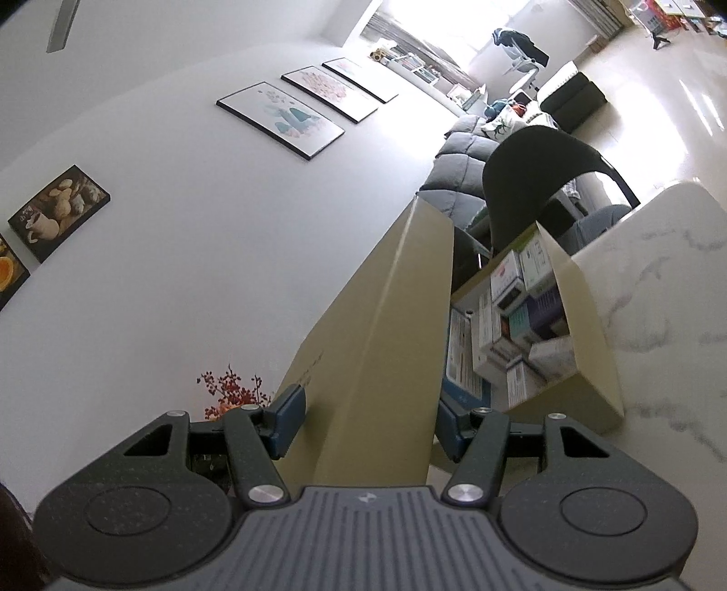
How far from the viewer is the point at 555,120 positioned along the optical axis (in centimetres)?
230.2

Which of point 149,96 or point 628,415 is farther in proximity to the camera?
point 149,96

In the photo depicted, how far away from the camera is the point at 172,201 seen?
3.957 feet

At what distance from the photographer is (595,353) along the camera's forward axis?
0.296m

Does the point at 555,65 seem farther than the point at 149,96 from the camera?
Yes

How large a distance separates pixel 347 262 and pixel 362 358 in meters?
1.444

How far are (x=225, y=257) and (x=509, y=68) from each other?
4358 mm

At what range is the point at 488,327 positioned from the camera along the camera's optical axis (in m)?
0.486

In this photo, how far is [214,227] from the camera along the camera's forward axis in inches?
49.84

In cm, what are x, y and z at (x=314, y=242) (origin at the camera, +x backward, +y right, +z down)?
(-150.4, -23.7, -32.7)

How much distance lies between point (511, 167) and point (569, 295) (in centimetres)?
84.6

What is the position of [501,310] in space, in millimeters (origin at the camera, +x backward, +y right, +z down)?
(-463, 194, -6)

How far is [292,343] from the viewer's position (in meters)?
1.235

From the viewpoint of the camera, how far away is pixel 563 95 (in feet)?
6.891

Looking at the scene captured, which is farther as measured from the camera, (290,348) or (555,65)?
(555,65)

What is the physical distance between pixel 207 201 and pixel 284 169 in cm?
48.0

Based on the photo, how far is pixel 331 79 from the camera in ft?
7.664
